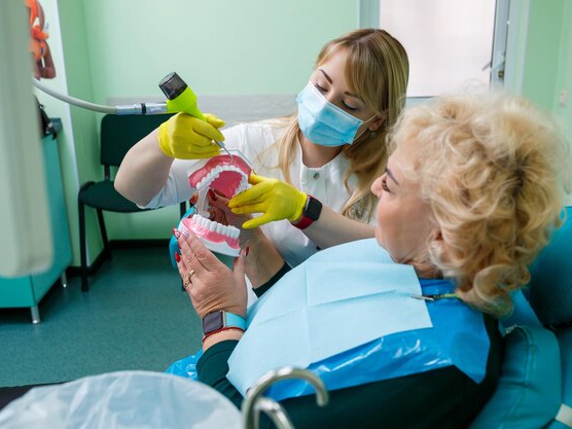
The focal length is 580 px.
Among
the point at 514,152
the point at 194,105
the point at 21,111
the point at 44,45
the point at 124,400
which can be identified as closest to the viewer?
the point at 21,111

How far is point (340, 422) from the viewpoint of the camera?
3.06 ft

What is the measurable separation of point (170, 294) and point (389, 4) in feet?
7.28

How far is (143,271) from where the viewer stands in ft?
12.0

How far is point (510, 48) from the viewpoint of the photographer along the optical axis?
3.57m

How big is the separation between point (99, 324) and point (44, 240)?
8.84 feet

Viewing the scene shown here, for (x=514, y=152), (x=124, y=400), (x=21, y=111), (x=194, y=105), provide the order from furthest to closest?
(x=194, y=105) > (x=514, y=152) > (x=124, y=400) > (x=21, y=111)

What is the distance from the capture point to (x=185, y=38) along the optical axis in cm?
355

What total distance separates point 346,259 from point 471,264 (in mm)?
331

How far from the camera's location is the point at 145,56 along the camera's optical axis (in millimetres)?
3574

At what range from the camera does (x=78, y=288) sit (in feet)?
11.2

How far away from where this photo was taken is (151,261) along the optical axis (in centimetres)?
377

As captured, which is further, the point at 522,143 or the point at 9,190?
the point at 522,143

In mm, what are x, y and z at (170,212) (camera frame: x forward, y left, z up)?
(3900, 777, 14)

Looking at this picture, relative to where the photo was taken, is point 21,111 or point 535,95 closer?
point 21,111

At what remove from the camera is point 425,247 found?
109cm

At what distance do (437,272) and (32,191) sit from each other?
83 centimetres

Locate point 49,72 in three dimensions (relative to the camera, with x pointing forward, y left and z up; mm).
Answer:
(3168, 1281, 771)

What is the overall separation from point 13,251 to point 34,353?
256cm

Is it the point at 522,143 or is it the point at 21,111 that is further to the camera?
the point at 522,143

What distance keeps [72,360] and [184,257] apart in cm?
172

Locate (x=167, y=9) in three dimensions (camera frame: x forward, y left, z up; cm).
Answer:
(350, 72, 123)

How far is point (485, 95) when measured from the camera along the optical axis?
1.07m
